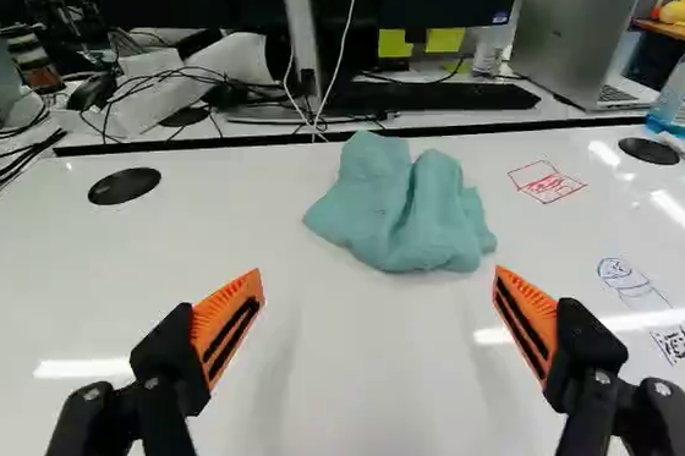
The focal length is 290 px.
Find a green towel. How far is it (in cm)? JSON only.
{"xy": [405, 216], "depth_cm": 32.9}
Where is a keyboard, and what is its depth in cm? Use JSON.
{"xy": [356, 97], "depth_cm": 57.6}
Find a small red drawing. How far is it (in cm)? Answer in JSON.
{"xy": [538, 180], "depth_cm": 42.9}
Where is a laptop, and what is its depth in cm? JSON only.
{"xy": [576, 11], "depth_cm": 56.8}
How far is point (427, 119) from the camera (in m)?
0.575
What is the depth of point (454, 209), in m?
0.343
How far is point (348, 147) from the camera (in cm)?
40.3
